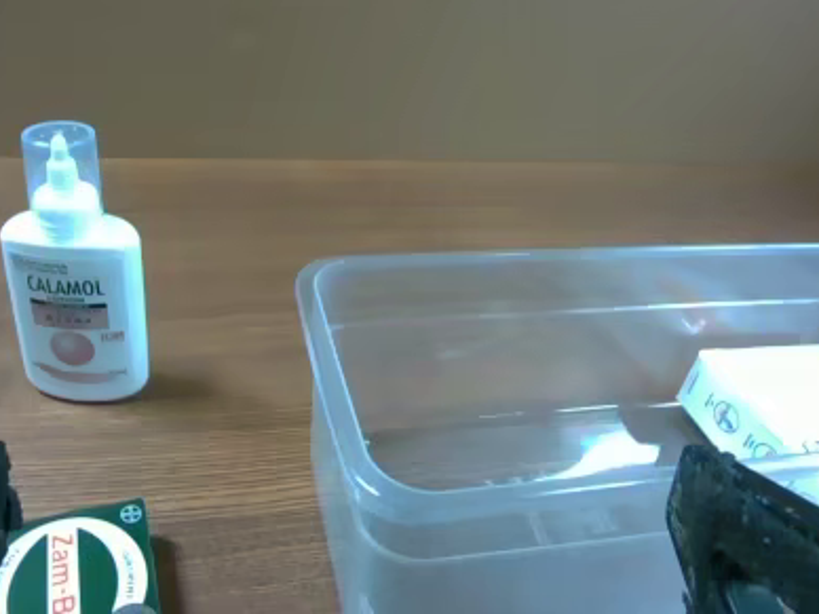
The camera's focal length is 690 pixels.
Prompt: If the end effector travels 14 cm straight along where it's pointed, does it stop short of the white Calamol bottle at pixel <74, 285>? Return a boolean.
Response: true

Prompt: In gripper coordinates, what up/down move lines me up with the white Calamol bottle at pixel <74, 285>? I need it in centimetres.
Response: down 8.1 cm

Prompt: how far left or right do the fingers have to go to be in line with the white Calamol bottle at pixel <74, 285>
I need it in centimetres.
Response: left 12.0 cm

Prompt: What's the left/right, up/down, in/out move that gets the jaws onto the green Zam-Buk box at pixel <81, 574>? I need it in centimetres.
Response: left 9.0 cm; down 13.6 cm; forward 8.8 cm

